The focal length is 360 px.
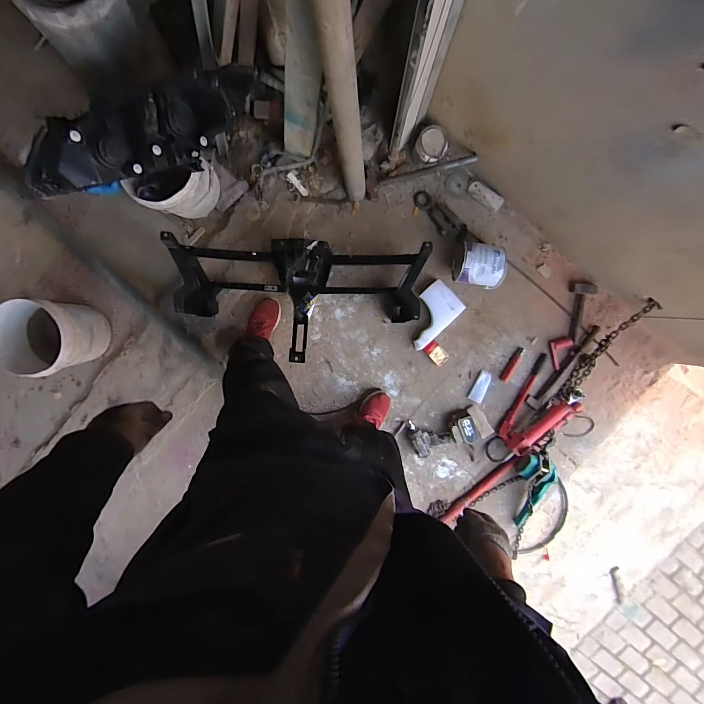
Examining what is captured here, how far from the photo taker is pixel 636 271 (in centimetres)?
121.3

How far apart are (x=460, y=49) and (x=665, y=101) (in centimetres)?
50.4

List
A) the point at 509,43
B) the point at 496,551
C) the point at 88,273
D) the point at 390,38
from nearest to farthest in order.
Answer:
the point at 496,551
the point at 509,43
the point at 390,38
the point at 88,273

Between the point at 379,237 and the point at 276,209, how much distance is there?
407 mm

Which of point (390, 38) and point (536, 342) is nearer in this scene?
point (390, 38)

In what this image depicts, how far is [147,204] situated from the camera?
3.824 ft

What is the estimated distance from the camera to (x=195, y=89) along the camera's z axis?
91.9 centimetres

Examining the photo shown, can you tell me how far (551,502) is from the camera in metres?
1.528

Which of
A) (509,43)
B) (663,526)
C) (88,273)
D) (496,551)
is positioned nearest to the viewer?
(496,551)

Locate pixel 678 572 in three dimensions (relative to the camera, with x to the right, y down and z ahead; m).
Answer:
(1.623, 1.088, 1.764)

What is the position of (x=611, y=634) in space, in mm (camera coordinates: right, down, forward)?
(1305, 1413, 1795)

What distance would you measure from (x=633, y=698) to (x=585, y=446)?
149.8 centimetres

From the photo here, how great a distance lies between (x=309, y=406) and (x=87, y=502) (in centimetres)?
103.0

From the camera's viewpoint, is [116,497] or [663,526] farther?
[663,526]

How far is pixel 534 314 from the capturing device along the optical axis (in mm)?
1407

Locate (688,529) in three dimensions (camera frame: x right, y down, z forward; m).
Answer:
(1.608, 0.842, 1.691)

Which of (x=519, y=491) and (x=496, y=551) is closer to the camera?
(x=496, y=551)

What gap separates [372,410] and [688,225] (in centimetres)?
109.1

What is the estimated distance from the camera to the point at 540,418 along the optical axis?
56.58 inches

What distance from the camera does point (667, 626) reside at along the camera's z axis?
179.3 cm

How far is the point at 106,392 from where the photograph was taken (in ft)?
4.767

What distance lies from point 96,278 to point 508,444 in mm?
1732

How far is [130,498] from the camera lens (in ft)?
4.872
